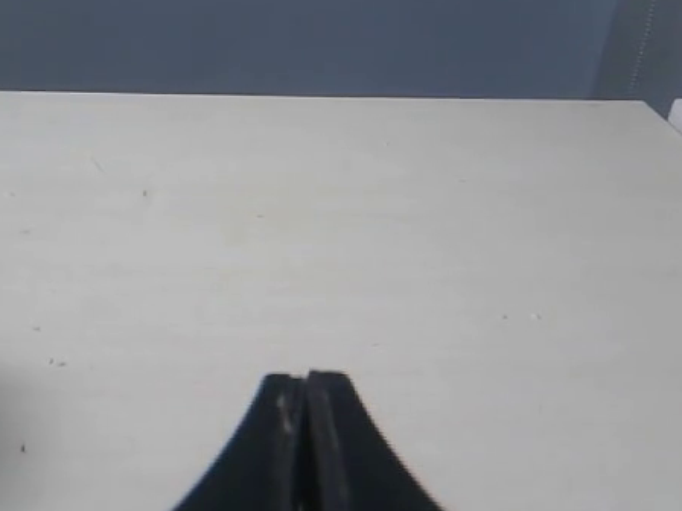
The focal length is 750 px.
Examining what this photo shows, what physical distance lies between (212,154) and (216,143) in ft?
0.060

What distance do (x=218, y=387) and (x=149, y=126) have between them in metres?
0.307

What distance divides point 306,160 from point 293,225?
0.095 meters

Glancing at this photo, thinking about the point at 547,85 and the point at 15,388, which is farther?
the point at 547,85

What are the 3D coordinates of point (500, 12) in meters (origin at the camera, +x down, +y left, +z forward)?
(-0.287, -0.187, 0.886)

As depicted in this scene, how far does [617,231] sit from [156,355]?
31.4 cm

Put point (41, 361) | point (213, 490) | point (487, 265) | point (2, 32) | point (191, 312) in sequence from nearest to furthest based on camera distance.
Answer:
point (213, 490), point (41, 361), point (191, 312), point (487, 265), point (2, 32)

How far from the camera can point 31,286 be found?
0.425 m

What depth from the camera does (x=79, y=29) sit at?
0.826 m

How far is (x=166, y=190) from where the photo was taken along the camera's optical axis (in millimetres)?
523

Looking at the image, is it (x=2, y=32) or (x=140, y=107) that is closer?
(x=140, y=107)

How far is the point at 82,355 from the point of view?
0.382m

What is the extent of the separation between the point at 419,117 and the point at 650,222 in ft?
0.701

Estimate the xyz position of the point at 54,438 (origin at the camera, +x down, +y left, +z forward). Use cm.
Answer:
(8.2, 12.9, 33.8)

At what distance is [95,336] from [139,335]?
23 millimetres

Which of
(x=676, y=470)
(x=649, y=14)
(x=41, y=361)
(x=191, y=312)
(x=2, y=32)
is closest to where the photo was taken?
(x=676, y=470)

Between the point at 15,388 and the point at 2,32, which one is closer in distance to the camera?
the point at 15,388

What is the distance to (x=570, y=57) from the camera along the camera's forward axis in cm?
93.4

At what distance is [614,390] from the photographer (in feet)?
1.269

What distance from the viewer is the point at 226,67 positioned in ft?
2.866

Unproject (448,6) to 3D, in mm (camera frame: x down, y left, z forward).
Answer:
(-290, -125, 871)

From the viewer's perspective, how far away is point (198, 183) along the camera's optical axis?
0.533 meters

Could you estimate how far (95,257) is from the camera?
1.482ft
